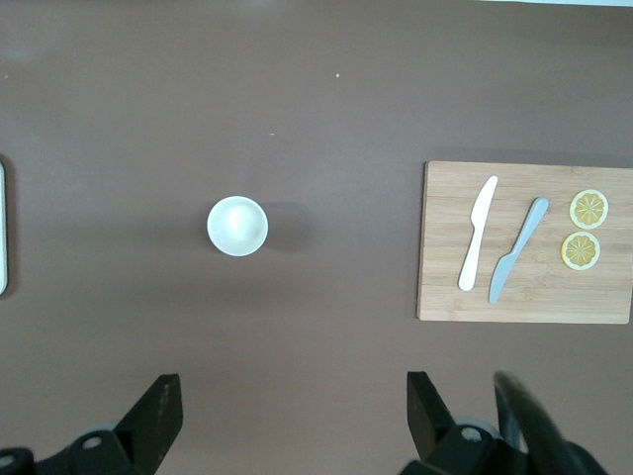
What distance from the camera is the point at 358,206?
570mm

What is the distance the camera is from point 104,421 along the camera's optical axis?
0.59 meters

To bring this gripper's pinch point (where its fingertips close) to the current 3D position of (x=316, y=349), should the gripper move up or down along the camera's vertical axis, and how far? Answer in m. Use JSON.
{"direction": "down", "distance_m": 0.110}

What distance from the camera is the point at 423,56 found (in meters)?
0.55

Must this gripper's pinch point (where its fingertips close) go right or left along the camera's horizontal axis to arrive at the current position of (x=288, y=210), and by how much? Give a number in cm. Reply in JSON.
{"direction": "left", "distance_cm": 3.4}

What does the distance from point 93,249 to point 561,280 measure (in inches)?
27.76

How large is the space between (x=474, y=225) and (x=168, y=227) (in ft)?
1.48

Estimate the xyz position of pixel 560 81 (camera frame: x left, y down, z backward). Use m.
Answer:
(-0.357, -0.233, -0.561)

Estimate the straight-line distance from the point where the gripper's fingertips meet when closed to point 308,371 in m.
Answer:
0.45

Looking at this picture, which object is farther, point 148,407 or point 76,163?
point 76,163

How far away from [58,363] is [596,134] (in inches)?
34.86

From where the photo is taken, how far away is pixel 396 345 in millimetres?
589

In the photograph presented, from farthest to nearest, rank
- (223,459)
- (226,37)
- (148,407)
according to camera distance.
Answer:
(223,459) > (226,37) > (148,407)

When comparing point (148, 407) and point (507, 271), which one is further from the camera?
point (507, 271)

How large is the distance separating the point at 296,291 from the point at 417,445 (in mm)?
454

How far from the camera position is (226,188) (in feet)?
1.85

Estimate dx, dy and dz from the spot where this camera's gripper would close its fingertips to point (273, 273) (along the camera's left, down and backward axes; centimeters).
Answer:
(5.7, -0.8, -41.2)

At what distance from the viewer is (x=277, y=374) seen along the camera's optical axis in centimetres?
58.9

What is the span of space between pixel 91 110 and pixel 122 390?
42.1 cm

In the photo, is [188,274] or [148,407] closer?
[148,407]

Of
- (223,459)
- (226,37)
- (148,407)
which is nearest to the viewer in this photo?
(148,407)

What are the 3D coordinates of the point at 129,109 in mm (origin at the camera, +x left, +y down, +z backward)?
(274, -187, -548)

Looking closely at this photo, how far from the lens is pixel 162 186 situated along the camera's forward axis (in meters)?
0.56

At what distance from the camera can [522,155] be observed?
0.57 meters

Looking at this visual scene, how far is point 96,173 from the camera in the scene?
55.5cm

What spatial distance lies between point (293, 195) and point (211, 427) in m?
0.38

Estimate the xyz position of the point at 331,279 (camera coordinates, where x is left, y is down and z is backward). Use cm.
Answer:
(-1.9, 6.1, -57.8)
